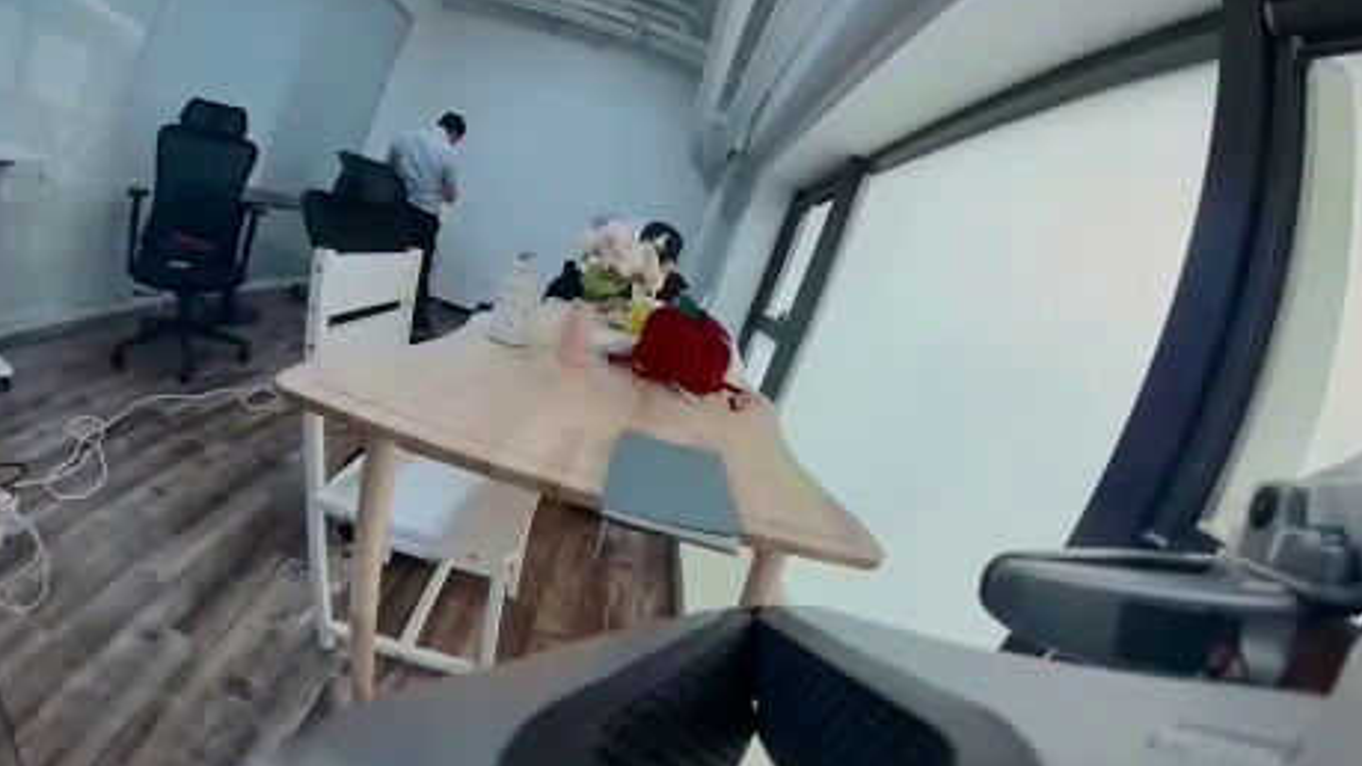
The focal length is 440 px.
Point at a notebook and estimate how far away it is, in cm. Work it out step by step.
Pixel: (672, 485)
Edges: (607, 473), (733, 506)
Apparent size = sqrt((733 - 607)^2 + (506 - 473)^2) = 130 px
Actual size ≈ 14.8 cm
Depth = focal length * actual size / apparent size = 440 * 14.8 / 130 = 50.1 cm
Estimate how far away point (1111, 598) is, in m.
0.105
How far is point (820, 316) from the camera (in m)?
1.972
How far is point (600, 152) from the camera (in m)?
3.484
